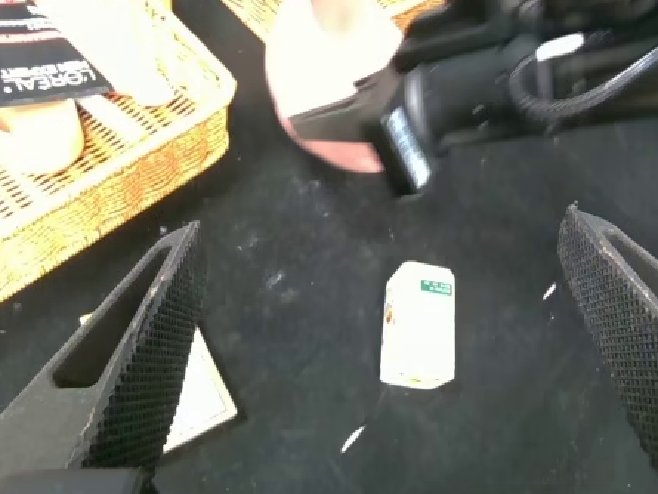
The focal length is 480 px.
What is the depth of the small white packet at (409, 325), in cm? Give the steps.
Physical size ~ 5.0 cm
Edge pixels: (383, 325), (454, 325)
Apparent size = 454 - 383 = 71 px
Distance = focal length * physical size / apparent size = 480 * 5.0 / 71 = 33.8 cm
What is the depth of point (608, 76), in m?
0.185
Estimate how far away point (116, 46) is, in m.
0.359
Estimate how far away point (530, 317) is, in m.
0.396
